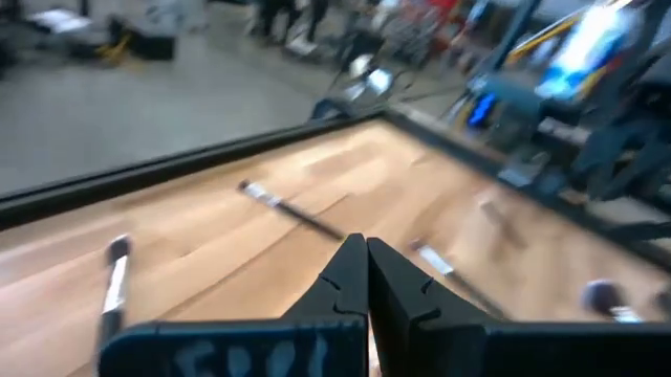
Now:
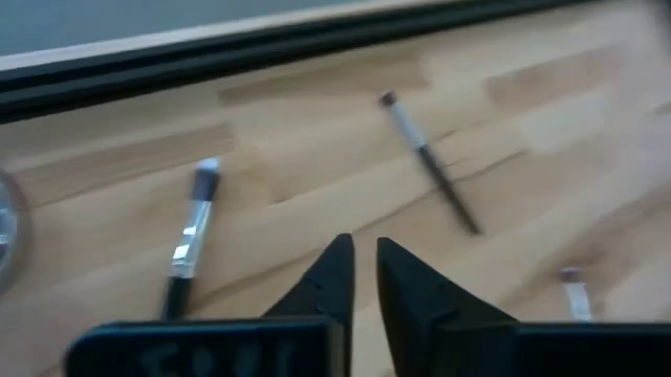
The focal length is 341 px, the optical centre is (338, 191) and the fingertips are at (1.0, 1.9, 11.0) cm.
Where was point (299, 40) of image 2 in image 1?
[169, 162]
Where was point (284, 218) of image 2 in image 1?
[189, 264]
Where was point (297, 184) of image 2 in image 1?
[194, 243]
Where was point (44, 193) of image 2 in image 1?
out of view
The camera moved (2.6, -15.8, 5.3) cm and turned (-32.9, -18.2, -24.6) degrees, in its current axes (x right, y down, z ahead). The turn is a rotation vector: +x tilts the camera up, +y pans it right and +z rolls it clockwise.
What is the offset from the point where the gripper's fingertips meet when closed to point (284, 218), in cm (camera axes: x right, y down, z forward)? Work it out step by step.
In image 1: (189, 264)
Lens distortion: small
With the camera's turn undone = (189, 264) rotated by (32.9, 18.2, 24.6) degrees = (325, 20)
Parallax in y = 20 − 218 = -198 px
Pixels from centre = 20 − 191 = -171 px
Depth = (focal length × move down − pixels from centre × move ahead) / parallax = (341 × (-15.8) − (-171) × 5.3) / (-198) = (-5387.8 − (-906.3)) / (-198) = -4481.5 / (-198) = 22.6 cm
Right of the camera = (x − centre x) × depth / focal length = (284 − 338) × 22.6 / 341 = -3.6 cm
Down from the camera = (y − centre y) × depth / focal length = (218 − 191) × 22.6 / 341 = 1.8 cm
Offset = (right, down, depth) − fingertips = (-3.6, 1.8, 22.6) − (1.0, 1.9, 11.0) = (-4.6, -0.1, 11.6) cm
Would the fingertips close on that exact spot? no
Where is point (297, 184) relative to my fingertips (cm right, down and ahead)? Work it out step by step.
In image 1: (194, 243)
Lens distortion: small
With the camera's turn undone = (194, 243) rotated by (32.9, 18.2, 24.6) degrees = (335, -1)
Parallax in y = -1 − 184 = -185 px
Pixels from centre = -1 − 191 = -192 px
Depth = (focal length × move down − pixels from centre × move ahead) / parallax = (341 × (-15.8) − (-192) × 5.3) / (-185) = (-5387.8 − (-1017.6)) / (-185) = -4370.2 / (-185) = 23.6 cm
Right of the camera = (x − centre x) × depth / focal length = (297 − 338) × 23.6 / 341 = -2.8 cm
Down from the camera = (y − centre y) × depth / focal length = (184 − 191) × 23.6 / 341 = -0.5 cm
Offset = (right, down, depth) − fingertips = (-2.8, -0.5, 23.6) − (1.0, 1.9, 11.0) = (-3.8, -2.4, 12.6) cm
Would the fingertips close on that exact spot? no
